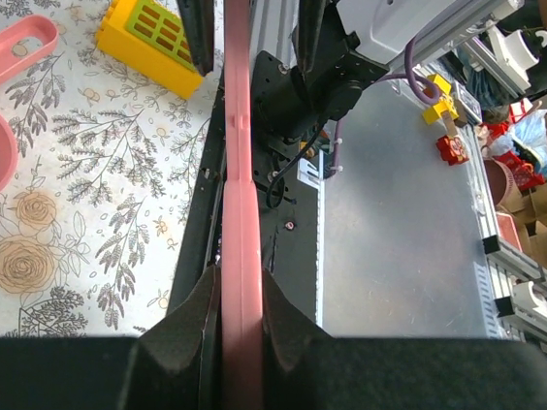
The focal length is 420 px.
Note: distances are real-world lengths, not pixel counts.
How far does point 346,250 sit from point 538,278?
50.2cm

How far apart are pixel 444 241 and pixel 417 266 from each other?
10.4 cm

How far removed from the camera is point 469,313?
610mm

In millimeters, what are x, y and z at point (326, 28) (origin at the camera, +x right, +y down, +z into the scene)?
(46, -156, 377)

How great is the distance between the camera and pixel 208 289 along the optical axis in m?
0.11

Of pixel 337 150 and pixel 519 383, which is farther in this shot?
pixel 337 150

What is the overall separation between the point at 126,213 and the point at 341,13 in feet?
0.83

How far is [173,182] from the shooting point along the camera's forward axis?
1.216 feet

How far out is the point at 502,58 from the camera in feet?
3.78

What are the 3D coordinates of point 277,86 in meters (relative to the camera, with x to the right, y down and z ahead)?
(0.004, -0.125, 0.447)

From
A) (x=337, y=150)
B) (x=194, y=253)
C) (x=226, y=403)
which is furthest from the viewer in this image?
(x=337, y=150)

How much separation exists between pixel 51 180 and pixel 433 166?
615 mm

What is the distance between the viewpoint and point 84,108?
34.3cm

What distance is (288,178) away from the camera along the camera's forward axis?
18.18 inches

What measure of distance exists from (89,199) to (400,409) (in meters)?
0.32

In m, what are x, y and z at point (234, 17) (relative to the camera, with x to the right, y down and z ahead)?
(-0.012, -0.058, 0.130)

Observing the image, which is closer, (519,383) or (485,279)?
(519,383)

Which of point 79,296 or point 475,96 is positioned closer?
point 79,296

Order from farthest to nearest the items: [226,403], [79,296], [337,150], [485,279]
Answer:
1. [485,279]
2. [337,150]
3. [79,296]
4. [226,403]

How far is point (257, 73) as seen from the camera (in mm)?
498

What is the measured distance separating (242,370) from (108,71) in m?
0.35

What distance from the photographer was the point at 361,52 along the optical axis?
0.37 m

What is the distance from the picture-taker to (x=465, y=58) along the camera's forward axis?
1.14 meters
